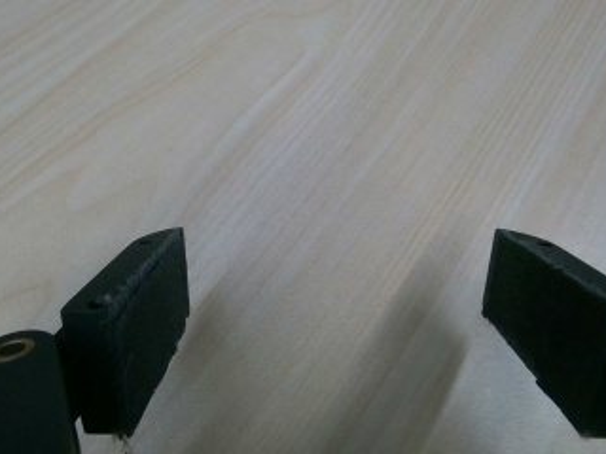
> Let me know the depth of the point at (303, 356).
Around 10.8 cm
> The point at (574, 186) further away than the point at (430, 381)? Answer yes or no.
Yes
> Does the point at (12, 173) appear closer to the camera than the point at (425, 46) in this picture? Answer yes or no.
Yes
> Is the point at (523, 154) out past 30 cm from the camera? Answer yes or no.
No
